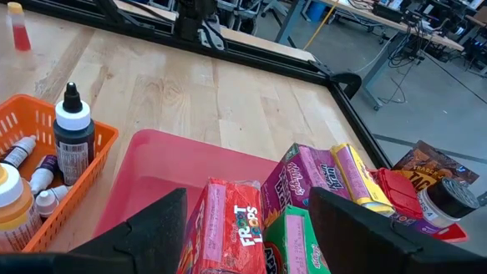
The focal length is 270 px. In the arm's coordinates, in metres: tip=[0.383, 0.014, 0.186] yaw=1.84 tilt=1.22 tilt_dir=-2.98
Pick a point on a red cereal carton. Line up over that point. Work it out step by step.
Red cereal carton: pixel (222, 266)
Where the gripper would land: (207, 270)
Error right in the picture ≈ 0.009 m
Error up in the picture ≈ 0.003 m
Picture right, in the arm's axes = (cos(yaw), sin(yaw)) = (cos(1.84), sin(1.84)) = (-0.266, 0.964)
Picture up, in the arm's axes = (-sin(yaw), cos(yaw)) = (-0.964, -0.266)
Move = error right * picture right + error up * picture up = 0.009 * (-0.266, 0.964) + 0.003 * (-0.964, -0.266) = (-0.005, 0.008) m
Target = tip + move = (0.383, 0.014) + (-0.005, 0.008) = (0.378, 0.022) m
Distance to move = sqrt((-0.005)^2 + 0.008^2) = 0.009 m
Already lined up (within 0.02 m)? 0.009 < 0.02, so yes
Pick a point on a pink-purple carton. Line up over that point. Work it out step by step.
Pink-purple carton: pixel (306, 169)
Where the gripper would land: (207, 270)
Error right in the picture ≈ 0.084 m
Error up in the picture ≈ 0.097 m
Picture right, in the arm's axes = (cos(yaw), sin(yaw)) = (cos(1.84), sin(1.84)) = (-0.266, 0.964)
Picture up, in the arm's axes = (-sin(yaw), cos(yaw)) = (-0.964, -0.266)
Move = error right * picture right + error up * picture up = 0.084 * (-0.266, 0.964) + 0.097 * (-0.964, -0.266) = (-0.116, 0.055) m
Target = tip + move = (0.383, 0.014) + (-0.116, 0.055) = (0.267, 0.069) m
Distance to move = sqrt((-0.116)^2 + 0.055^2) = 0.128 m
Already lined up (within 0.02 m)? 0.128 >= 0.02, so no
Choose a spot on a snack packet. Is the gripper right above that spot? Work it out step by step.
Snack packet: pixel (424, 165)
Where the gripper would land: (207, 270)
Error right in the picture ≈ 0.287 m
Error up in the picture ≈ 0.178 m
Picture right, in the arm's axes = (cos(yaw), sin(yaw)) = (cos(1.84), sin(1.84)) = (-0.266, 0.964)
Picture up, in the arm's axes = (-sin(yaw), cos(yaw)) = (-0.964, -0.266)
Move = error right * picture right + error up * picture up = 0.287 * (-0.266, 0.964) + 0.178 * (-0.964, -0.266) = (-0.248, 0.229) m
Target = tip + move = (0.383, 0.014) + (-0.248, 0.229) = (0.135, 0.243) m
Distance to move = sqrt((-0.248)^2 + 0.229^2) = 0.338 m
Lined up (within 0.02 m)? 0.338 >= 0.02, so no
